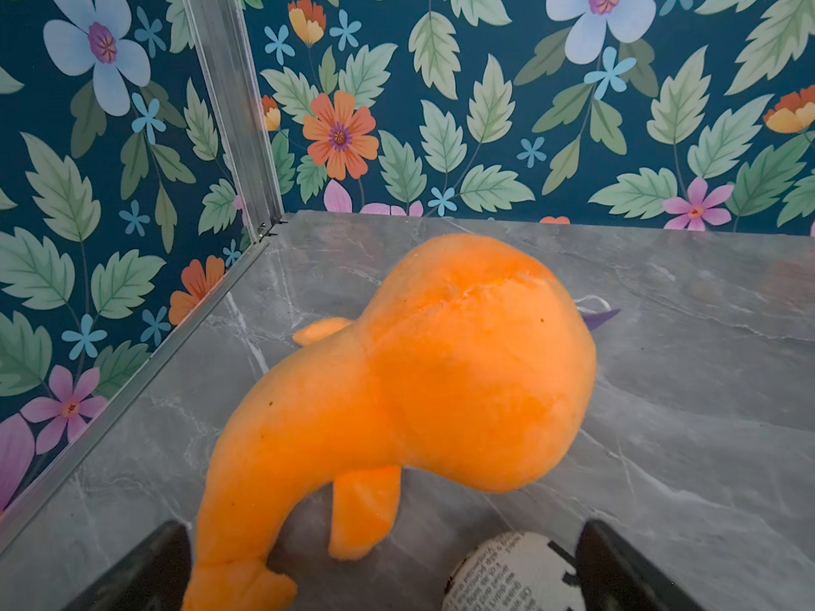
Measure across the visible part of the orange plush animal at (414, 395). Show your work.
Actual span ≈ 18.8 cm
Edges: (199, 508), (577, 311)
Apparent span = √((577 - 199)² + (508 - 311)²) = 426 px
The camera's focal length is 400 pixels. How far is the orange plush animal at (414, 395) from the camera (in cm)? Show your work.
Depth = focal length · actual span / apparent span = 400 · 18.8 / 426 = 17.7 cm
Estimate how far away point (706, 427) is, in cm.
22.7
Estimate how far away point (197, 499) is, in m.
0.212
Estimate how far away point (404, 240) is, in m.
0.420
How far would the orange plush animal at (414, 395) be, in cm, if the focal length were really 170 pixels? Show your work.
Depth = focal length · actual span / apparent span = 170 · 18.8 / 426 = 7.5 cm
